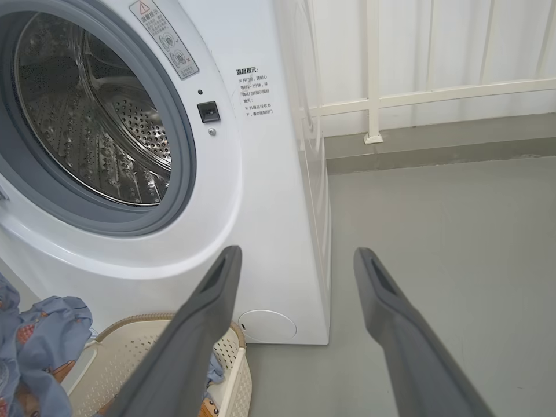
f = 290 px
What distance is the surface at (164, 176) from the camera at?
0.592 meters
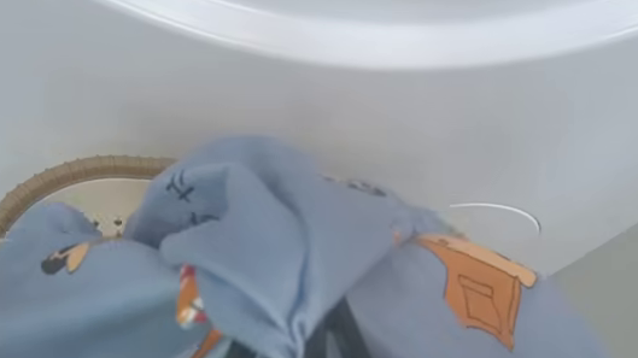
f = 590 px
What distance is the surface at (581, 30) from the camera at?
0.268 meters
